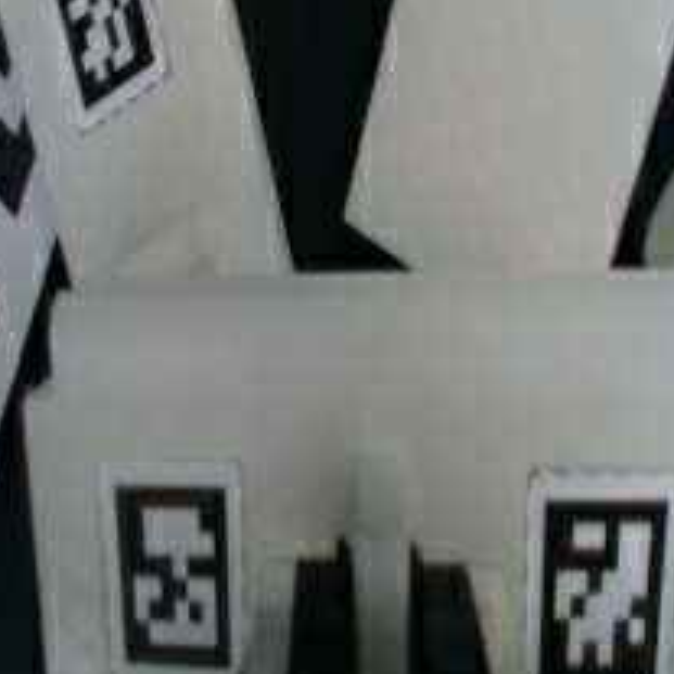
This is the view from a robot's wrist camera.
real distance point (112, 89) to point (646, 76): 126 millimeters
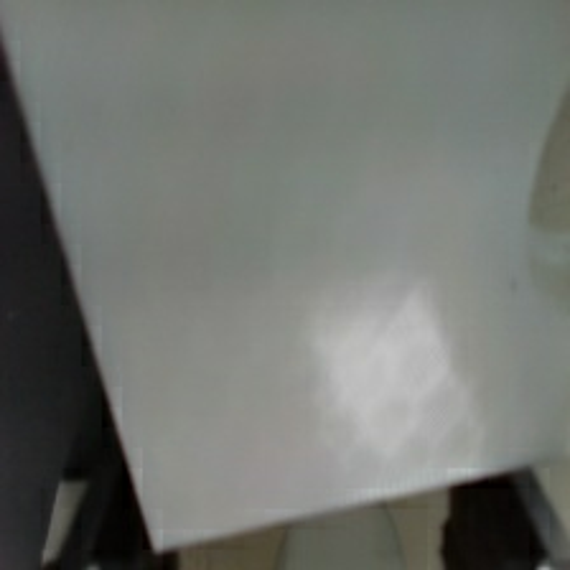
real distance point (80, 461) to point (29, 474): 12 millimeters
